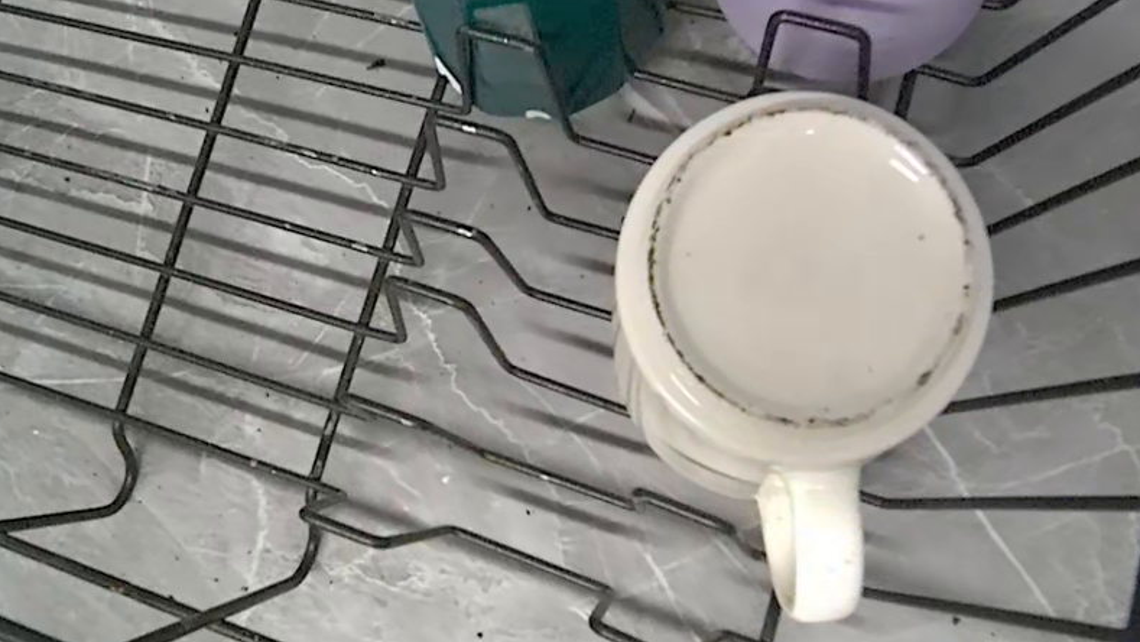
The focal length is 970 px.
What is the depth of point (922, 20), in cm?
27.7
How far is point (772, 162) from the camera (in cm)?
22.0
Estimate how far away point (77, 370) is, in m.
0.368
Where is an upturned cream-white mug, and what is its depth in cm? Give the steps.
Position in the image: (802, 276)
Opposite edges: (618, 258), (940, 415)
Size in the image = √((940 − 618)² + (415 − 258)²) = 358 px
Actual size ≈ 7.6 cm
Depth = focal length × actual size / size in the image = 970 × 7.6 / 358 = 20.6 cm
